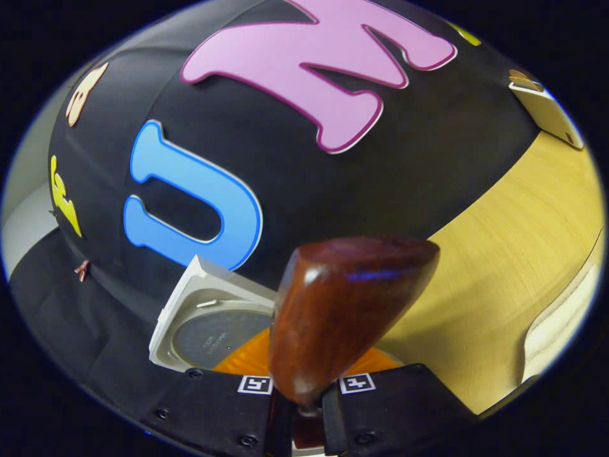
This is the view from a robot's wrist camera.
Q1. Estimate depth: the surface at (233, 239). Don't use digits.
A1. fourteen inches

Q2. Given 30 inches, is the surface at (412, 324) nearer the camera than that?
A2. yes

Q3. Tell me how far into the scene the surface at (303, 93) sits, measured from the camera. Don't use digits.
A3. eight inches

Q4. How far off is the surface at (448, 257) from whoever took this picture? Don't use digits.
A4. fifteen inches

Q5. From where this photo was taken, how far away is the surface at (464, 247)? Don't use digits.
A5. fourteen inches

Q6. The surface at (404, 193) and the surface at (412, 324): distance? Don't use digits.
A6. twelve inches

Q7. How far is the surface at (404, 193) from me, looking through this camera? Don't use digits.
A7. twelve inches

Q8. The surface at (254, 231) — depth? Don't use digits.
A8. thirteen inches

